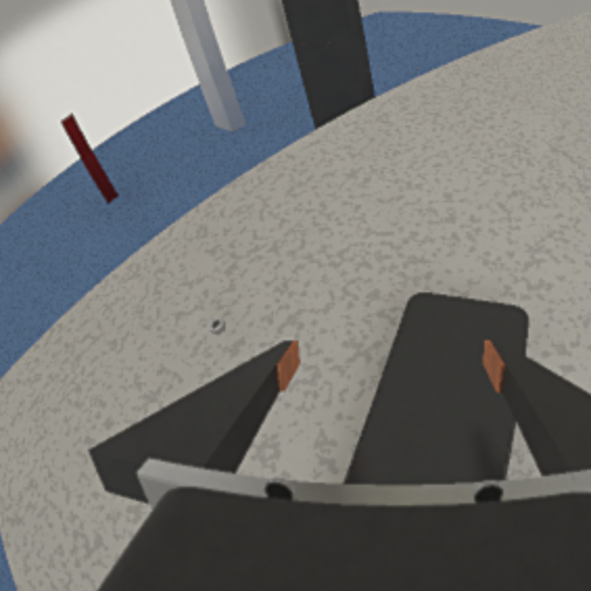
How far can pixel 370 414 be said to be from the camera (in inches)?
6.93

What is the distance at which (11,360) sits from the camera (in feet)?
5.81

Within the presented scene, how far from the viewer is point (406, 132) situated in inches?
13.73

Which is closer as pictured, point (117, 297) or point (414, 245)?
point (414, 245)

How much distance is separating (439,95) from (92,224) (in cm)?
253.0

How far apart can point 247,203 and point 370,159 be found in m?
0.12

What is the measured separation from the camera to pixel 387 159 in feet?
1.06

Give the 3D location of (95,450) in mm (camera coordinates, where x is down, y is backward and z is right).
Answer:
(35, -79, -48)

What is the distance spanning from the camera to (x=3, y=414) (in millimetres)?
276

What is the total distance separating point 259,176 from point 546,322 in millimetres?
286

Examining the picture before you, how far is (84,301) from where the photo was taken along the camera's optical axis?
1.086 ft

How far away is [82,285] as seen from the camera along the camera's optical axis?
194.1 centimetres

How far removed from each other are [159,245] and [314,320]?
0.610 ft

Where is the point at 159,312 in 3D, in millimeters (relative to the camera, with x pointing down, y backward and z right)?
(13, -285, -103)

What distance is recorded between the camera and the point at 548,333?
175 millimetres

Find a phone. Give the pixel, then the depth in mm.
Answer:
(441, 397), 168 mm
